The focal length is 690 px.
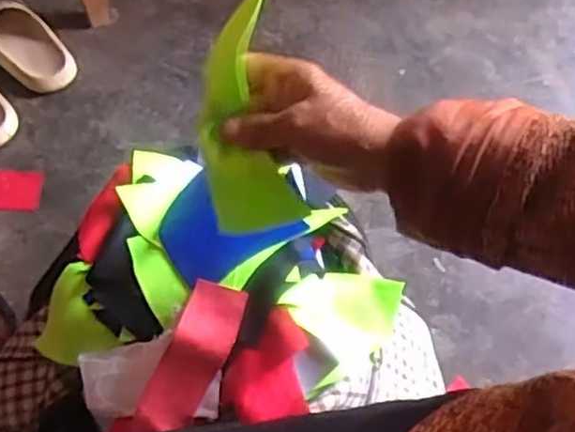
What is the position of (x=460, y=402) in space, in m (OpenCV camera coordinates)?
(0.102, 0.110, 0.406)

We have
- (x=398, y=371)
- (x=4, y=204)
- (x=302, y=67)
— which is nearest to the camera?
(x=302, y=67)

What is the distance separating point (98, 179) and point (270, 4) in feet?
1.300

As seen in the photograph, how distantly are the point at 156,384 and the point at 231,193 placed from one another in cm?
21.9

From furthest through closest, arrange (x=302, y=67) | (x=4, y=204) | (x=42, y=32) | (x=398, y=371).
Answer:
1. (x=42, y=32)
2. (x=4, y=204)
3. (x=398, y=371)
4. (x=302, y=67)

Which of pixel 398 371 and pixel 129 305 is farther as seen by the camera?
pixel 398 371

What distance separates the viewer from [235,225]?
452 mm

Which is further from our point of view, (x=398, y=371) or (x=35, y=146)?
(x=35, y=146)

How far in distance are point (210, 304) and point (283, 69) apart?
0.775ft

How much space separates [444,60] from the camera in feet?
3.446

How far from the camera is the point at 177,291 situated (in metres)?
0.602

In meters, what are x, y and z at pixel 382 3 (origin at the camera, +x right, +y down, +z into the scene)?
(0.150, -0.336, 1.116)

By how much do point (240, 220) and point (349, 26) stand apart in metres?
0.702

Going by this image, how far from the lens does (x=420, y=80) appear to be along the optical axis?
3.417ft

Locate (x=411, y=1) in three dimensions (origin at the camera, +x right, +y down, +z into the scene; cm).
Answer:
(19.6, -33.9, 111.7)

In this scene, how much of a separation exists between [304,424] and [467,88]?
0.767m

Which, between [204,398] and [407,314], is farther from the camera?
[407,314]

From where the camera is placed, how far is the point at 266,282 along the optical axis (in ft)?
1.962

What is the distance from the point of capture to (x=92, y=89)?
102.2 centimetres

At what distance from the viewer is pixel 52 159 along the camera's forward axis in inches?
36.94

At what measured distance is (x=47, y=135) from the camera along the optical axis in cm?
97.0

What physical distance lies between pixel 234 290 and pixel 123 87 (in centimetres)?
53.2

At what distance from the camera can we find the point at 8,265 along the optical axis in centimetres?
85.9
